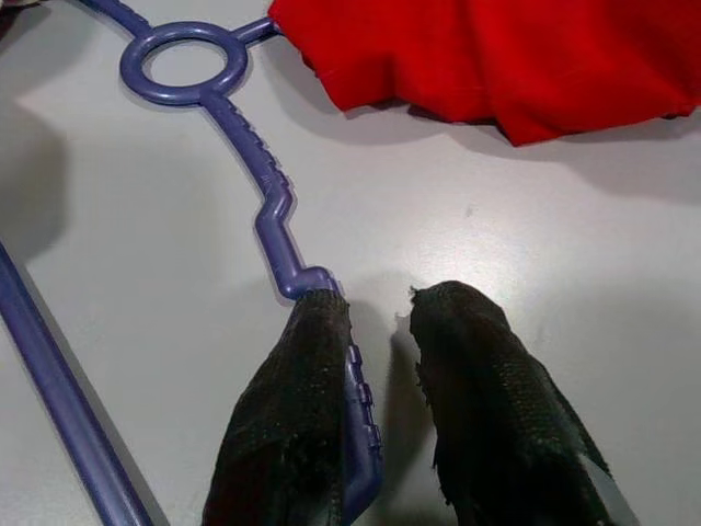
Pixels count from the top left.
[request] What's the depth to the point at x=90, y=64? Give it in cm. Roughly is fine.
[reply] 17
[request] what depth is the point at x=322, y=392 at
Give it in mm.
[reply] 66
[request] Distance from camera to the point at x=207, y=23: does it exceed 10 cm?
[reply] Yes
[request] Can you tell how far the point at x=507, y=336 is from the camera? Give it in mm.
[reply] 76
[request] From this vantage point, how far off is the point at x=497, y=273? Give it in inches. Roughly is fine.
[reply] 5
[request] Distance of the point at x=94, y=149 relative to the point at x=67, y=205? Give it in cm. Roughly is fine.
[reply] 2
